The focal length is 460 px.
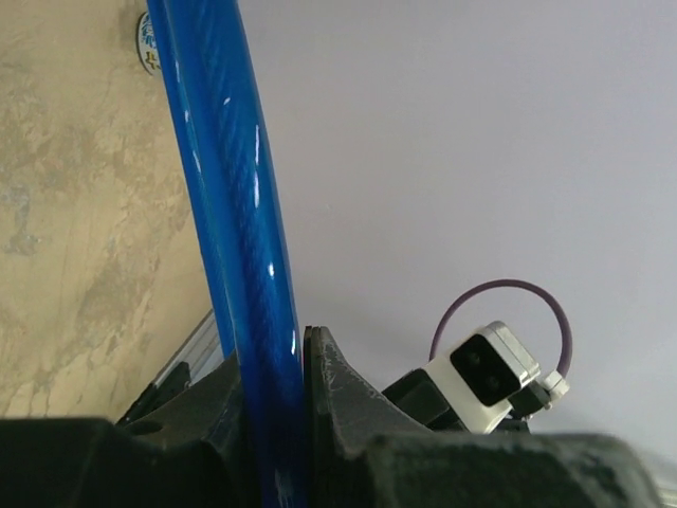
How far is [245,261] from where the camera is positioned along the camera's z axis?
0.088 m

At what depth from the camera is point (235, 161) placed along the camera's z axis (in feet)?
0.278

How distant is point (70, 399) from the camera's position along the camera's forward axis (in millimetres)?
419

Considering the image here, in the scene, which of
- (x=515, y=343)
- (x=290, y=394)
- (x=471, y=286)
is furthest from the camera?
(x=471, y=286)

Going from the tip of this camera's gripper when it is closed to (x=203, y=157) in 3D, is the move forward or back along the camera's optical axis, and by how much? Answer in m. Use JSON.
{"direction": "back", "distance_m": 0.063}

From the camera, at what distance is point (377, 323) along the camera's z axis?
0.774 metres

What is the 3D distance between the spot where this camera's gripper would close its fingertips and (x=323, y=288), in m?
0.621

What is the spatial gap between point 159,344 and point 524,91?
57.1 cm

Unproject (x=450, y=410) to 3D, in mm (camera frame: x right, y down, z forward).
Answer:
(70, 99, 290)

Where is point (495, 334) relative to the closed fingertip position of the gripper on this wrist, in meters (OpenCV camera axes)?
(0.112, 0.024, 0.139)

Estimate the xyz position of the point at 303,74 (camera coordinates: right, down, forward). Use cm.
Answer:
(-5.0, -25.0, 63.3)

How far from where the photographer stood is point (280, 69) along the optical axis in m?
0.635

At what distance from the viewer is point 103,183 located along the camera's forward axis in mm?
432

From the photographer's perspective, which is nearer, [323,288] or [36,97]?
[36,97]

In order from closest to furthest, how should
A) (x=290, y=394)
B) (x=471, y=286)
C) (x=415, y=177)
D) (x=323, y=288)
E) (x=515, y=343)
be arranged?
(x=290, y=394) < (x=515, y=343) < (x=415, y=177) < (x=471, y=286) < (x=323, y=288)

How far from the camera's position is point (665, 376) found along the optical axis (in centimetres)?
71.4

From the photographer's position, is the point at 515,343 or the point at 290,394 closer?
the point at 290,394

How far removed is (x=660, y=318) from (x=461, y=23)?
50.4cm

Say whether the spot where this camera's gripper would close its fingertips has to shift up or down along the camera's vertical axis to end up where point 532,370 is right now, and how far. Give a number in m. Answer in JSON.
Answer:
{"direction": "down", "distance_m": 0.045}

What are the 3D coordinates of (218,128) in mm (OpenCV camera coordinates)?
(-22, -23, 83)

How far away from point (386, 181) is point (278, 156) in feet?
0.548

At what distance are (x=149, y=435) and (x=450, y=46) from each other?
0.637 metres

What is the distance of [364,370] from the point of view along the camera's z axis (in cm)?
81.8

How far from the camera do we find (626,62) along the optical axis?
1.840 feet

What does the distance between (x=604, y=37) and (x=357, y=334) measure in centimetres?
54.3

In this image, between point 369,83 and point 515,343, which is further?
point 369,83

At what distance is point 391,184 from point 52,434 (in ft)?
2.166
